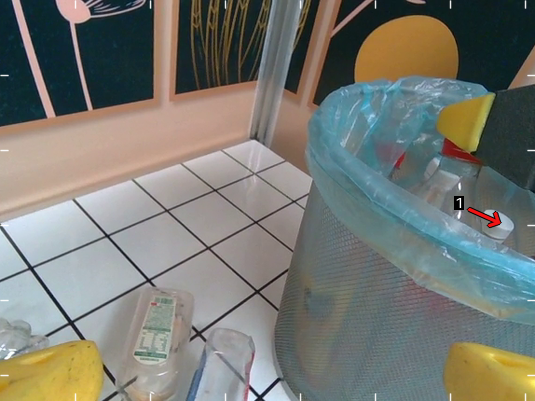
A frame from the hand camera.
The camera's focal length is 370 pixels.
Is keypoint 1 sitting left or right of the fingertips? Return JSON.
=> {"estimate": "right"}
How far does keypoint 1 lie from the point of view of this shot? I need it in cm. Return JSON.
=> {"estimate_cm": 32.7}
